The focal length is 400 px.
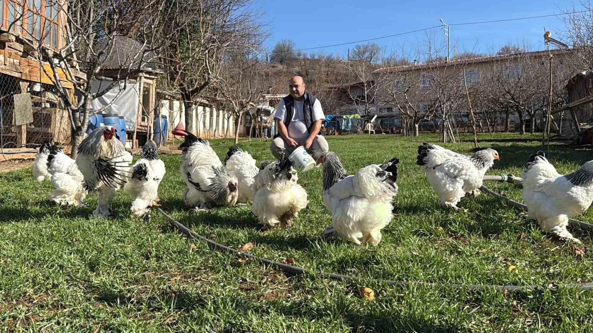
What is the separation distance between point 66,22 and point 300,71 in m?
49.7

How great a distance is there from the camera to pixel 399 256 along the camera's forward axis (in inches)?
142

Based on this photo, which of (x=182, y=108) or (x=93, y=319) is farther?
(x=182, y=108)

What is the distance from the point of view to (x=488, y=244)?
4033mm

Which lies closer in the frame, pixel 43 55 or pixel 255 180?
pixel 255 180

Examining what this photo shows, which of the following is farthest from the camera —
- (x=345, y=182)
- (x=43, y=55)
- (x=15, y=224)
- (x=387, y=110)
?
(x=387, y=110)

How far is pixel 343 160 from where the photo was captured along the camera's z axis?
11083 mm

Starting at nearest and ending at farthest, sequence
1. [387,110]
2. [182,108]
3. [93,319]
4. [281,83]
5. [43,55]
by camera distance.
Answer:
1. [93,319]
2. [43,55]
3. [182,108]
4. [281,83]
5. [387,110]

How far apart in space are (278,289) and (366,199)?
1.18 m

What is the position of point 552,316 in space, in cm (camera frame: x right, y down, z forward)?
(172, 101, 271)

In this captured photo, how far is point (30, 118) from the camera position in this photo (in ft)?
34.3

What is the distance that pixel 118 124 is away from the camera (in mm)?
13727

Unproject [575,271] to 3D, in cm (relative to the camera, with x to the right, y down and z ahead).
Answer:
(227, 86, 328)

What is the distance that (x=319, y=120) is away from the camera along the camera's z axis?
6.19m

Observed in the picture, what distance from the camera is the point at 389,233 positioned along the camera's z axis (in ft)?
14.6

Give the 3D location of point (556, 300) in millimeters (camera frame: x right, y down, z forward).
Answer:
(1823, 942, 2827)

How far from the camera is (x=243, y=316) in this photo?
274cm

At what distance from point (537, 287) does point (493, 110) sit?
36922mm

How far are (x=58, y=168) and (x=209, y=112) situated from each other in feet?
76.7

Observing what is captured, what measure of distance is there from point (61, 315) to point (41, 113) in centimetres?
1129

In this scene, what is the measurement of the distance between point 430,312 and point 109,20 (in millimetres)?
12512

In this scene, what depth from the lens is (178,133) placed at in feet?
18.6

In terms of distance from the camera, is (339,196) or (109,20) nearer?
(339,196)
